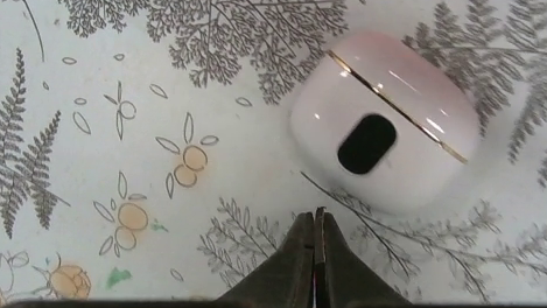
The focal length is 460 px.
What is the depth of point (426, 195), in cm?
13.2
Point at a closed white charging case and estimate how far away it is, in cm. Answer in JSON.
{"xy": [384, 138], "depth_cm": 13.0}
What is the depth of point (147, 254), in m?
0.180
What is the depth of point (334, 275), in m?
0.092
